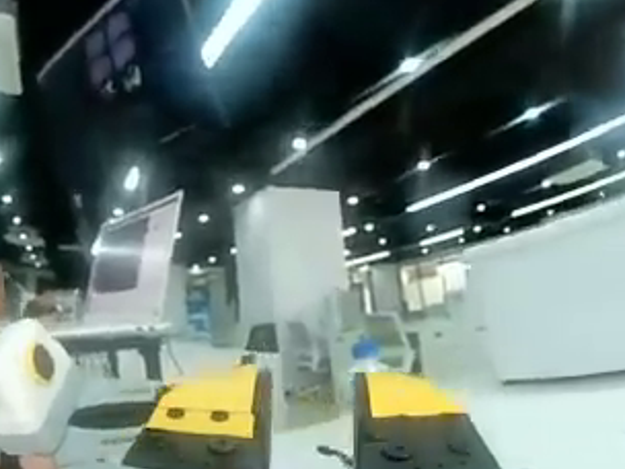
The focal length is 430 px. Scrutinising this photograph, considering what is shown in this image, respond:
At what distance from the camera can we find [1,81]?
7.536ft

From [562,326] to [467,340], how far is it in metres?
2.326

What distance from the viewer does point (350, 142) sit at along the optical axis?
15.280 ft

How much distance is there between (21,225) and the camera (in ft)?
17.188

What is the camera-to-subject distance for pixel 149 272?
0.760m

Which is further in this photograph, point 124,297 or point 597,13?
point 597,13

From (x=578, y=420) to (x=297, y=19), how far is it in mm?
2992

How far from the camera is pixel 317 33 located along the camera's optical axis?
9.750 ft

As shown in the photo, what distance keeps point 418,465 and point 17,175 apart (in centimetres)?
543.6

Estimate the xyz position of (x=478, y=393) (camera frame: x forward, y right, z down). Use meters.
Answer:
(0.729, 0.298, 0.305)

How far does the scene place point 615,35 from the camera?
277.9 cm

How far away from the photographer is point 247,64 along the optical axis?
327.9 cm

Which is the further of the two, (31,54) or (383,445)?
(31,54)

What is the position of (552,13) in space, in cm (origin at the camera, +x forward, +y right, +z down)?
(266.4, 186.5, -163.4)

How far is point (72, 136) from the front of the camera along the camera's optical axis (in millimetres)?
932

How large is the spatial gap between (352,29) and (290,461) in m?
3.022

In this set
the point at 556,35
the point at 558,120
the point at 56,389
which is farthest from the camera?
the point at 558,120

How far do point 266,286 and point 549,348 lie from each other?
14.383 ft

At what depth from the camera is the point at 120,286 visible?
0.817m

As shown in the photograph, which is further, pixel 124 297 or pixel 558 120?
pixel 558 120

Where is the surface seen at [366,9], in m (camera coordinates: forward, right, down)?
(2.722, 0.380, -1.557)

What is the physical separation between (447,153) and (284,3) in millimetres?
2966

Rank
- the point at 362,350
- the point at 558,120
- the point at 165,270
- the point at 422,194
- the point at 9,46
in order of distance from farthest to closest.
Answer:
the point at 422,194
the point at 558,120
the point at 9,46
the point at 165,270
the point at 362,350
